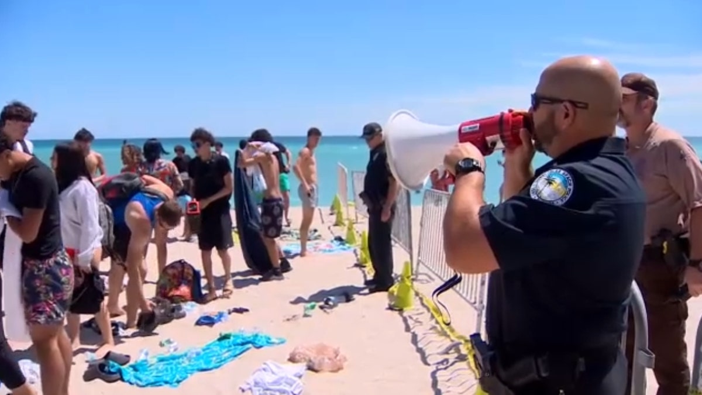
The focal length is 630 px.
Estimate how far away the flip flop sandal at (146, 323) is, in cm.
562.5
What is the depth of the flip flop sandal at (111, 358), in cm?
473.8
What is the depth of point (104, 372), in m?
4.551
